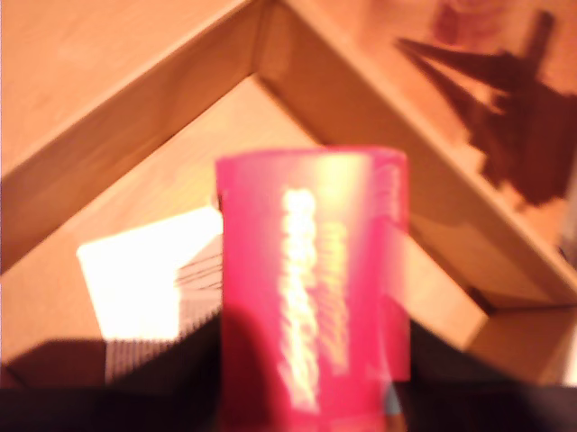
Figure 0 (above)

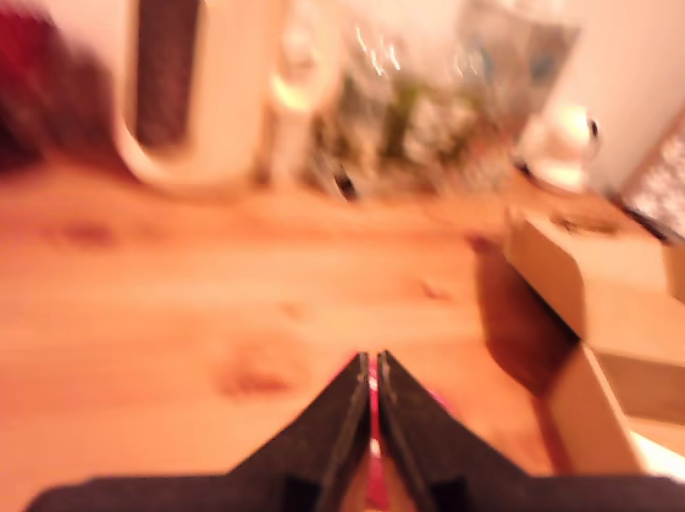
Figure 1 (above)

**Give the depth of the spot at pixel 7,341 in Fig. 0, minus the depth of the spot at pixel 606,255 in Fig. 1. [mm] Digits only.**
-342

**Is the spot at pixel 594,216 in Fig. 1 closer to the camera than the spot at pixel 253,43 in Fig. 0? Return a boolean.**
false

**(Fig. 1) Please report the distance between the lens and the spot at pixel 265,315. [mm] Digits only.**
392

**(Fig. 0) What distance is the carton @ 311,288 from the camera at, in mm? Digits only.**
74

